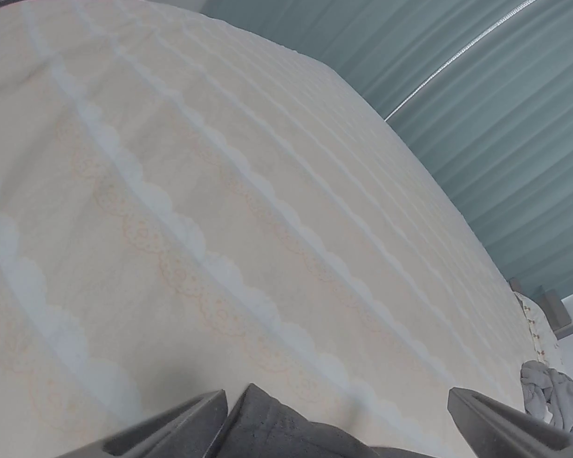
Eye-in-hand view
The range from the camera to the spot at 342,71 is one thousand three hundred twenty-five millimetres.
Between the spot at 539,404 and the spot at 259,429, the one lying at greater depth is the spot at 539,404.
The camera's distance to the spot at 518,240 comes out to one thousand seventy-four millimetres.
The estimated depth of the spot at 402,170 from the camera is five hundred fifty millimetres.
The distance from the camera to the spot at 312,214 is two hundred eight millimetres.
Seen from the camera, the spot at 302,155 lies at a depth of two hundred sixty-four millimetres.
